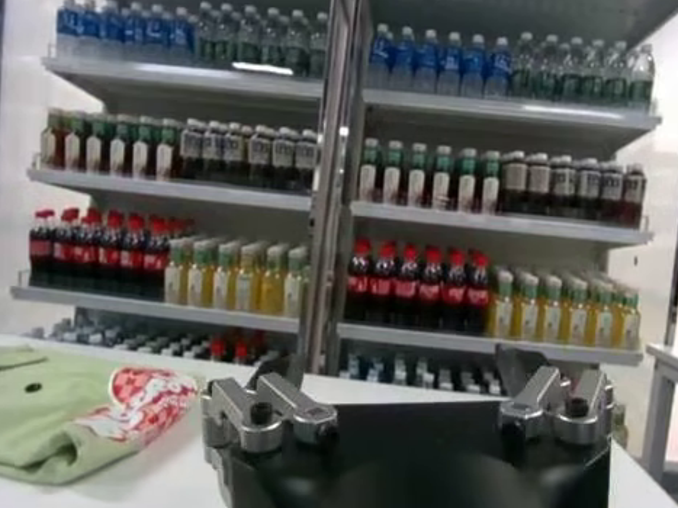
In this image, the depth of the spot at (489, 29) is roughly 1.63 meters.
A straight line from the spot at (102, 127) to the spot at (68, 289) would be 0.50 meters long.
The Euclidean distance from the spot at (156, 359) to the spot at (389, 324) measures 0.80 meters.
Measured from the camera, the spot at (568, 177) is 1.33 meters away.
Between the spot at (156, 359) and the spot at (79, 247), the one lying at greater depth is the spot at (79, 247).
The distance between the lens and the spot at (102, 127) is 1.54 meters.
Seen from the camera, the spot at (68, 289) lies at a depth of 1.51 meters.
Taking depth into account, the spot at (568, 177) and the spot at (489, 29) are 0.65 meters apart.
